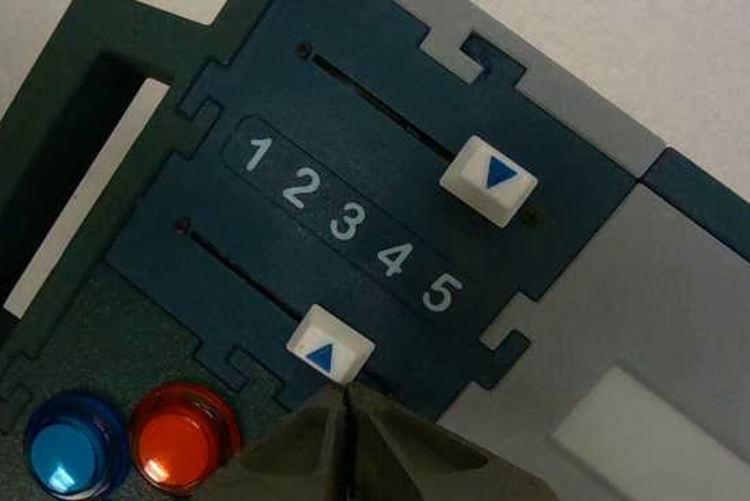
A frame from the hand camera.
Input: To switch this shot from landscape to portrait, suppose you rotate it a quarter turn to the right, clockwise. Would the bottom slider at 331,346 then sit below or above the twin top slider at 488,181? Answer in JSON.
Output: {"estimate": "above"}
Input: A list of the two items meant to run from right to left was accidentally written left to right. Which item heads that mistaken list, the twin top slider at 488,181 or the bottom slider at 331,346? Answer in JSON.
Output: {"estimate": "the bottom slider"}
